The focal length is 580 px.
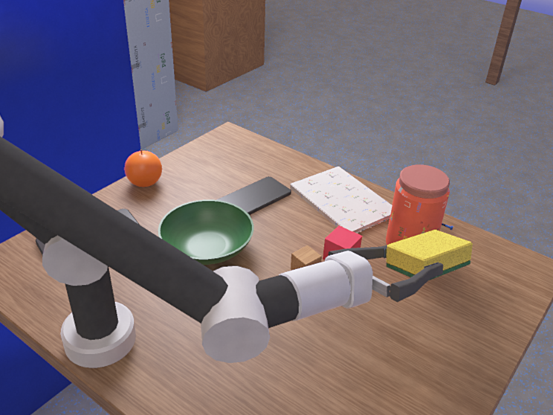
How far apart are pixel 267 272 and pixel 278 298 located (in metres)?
0.276

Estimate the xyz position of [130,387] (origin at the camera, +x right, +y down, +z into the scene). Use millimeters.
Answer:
(-185, 228, 743)

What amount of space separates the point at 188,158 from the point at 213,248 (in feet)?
0.958

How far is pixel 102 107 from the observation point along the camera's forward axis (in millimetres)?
1441

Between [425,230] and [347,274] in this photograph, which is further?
[425,230]

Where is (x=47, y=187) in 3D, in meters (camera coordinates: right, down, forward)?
(-0.231, -0.021, 0.588)

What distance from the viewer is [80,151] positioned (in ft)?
4.721

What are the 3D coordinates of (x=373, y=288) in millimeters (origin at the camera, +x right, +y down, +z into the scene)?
(119, 99, 716)

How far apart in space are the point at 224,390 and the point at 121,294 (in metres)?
0.233

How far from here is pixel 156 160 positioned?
107.6 centimetres

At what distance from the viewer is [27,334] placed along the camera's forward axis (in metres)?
0.807

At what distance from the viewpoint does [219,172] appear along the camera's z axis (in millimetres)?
1145

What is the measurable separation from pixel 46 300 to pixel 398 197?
551 mm

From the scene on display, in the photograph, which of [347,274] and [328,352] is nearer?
[347,274]

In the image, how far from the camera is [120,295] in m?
0.870

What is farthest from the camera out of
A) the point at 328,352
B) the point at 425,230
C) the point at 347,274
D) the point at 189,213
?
the point at 189,213

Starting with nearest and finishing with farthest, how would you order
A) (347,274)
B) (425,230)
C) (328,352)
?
(347,274) < (328,352) < (425,230)

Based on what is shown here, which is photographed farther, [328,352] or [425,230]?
[425,230]

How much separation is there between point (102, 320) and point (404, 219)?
472mm

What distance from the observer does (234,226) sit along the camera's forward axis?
988 millimetres

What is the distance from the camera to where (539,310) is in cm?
87.5

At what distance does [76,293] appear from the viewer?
70.8 centimetres

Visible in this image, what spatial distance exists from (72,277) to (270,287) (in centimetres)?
23.0
